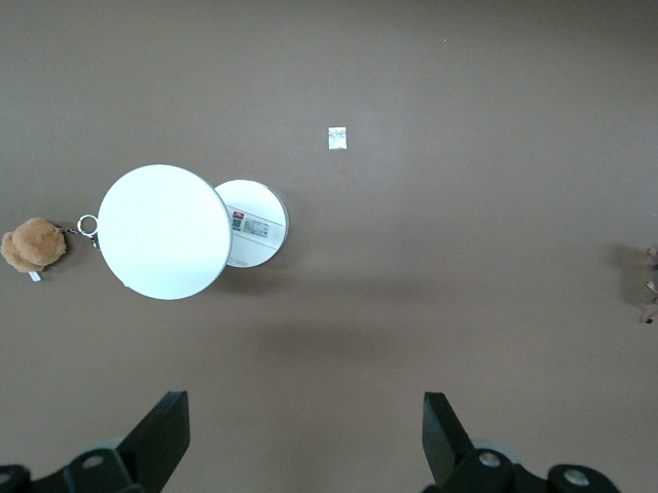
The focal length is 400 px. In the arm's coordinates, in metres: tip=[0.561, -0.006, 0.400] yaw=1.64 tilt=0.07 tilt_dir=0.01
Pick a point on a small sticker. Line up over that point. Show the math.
Small sticker: at (336, 138)
Spot straight below the gripper: (326, 250)
Offset right in the image ≈ 0.018 m
Offset up in the image ≈ 0.154 m
Image right, in the arm's axes = (cos(yaw), sin(yaw)) = (cos(1.64), sin(1.64)) = (-0.069, 0.998)
Image up, in the arm's axes = (-sin(yaw), cos(yaw)) = (-0.998, -0.069)
Move = offset right * image right + offset up * image up = 0.018 * (-0.069, 0.998) + 0.154 * (-0.998, -0.069) = (-0.155, 0.007) m
Goal = tip + move = (0.561, -0.006) + (-0.155, 0.007) = (0.406, 0.001) m
Length of the move = sqrt((-0.155)^2 + 0.007^2) = 0.155 m
Lined up before moving (within 0.02 m)? 0.155 >= 0.02, so no
